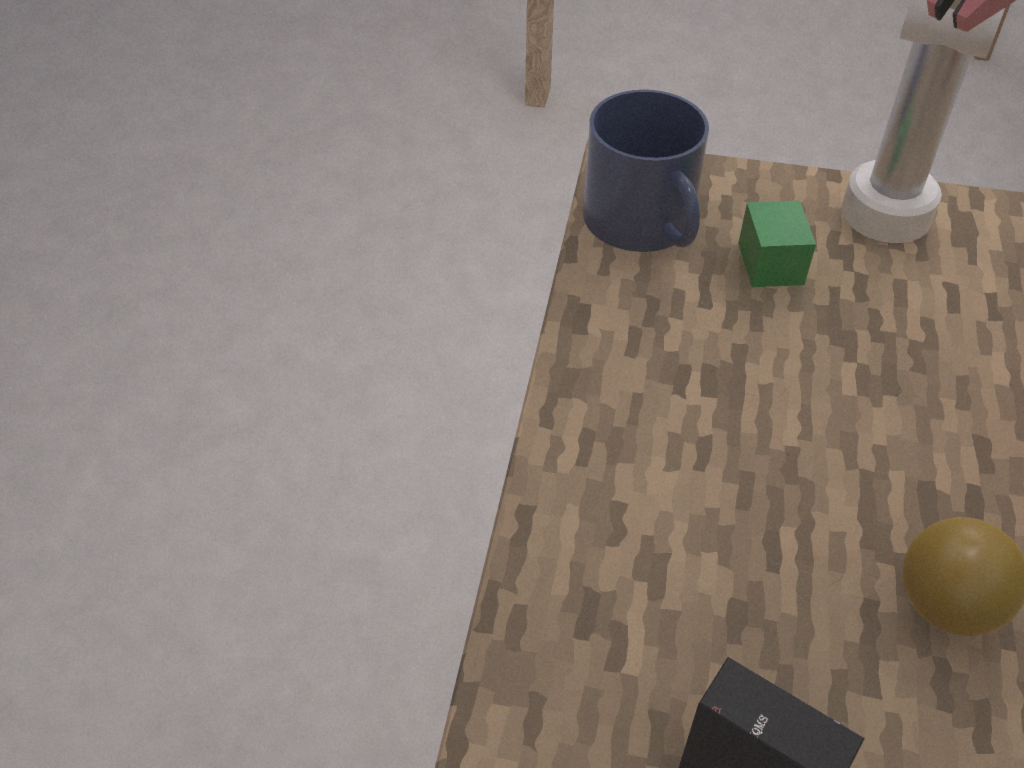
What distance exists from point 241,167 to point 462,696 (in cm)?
170.0

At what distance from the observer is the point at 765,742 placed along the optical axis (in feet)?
1.652

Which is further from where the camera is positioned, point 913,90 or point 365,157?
point 365,157

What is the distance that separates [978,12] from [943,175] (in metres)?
1.820

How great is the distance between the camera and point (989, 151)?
2174 millimetres

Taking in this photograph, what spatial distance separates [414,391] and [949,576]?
121.7cm

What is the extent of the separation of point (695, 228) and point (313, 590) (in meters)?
0.908

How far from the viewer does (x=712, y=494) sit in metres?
0.701

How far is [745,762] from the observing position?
0.526m

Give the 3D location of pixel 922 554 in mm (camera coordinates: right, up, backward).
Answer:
(230, -96, -613)

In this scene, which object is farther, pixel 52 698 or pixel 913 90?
pixel 52 698

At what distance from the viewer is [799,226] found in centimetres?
81.3

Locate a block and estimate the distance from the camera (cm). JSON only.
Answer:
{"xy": [776, 243], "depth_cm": 80.0}

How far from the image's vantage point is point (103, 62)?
92.86 inches

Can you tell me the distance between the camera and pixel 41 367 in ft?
5.816

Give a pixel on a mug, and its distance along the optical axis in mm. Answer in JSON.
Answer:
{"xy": [644, 186], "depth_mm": 806}

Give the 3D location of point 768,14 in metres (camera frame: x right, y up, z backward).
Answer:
(0.590, 0.849, -2.511)

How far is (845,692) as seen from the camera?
2.009 feet
